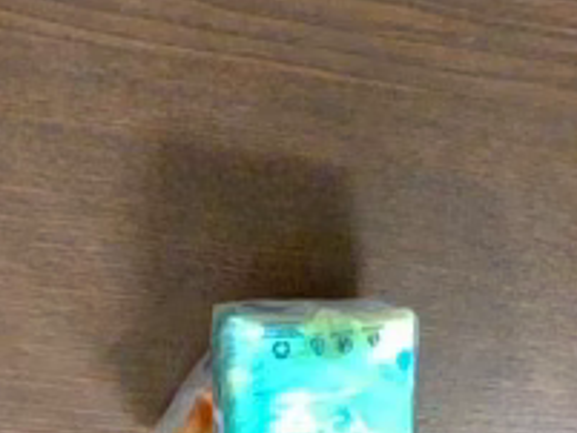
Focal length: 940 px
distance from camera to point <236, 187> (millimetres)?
275 millimetres

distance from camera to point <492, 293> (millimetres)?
285 millimetres

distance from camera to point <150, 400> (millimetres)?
291 millimetres

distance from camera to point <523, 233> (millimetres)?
281 millimetres

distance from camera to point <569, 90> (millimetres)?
270 millimetres

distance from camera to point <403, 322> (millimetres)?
244 millimetres

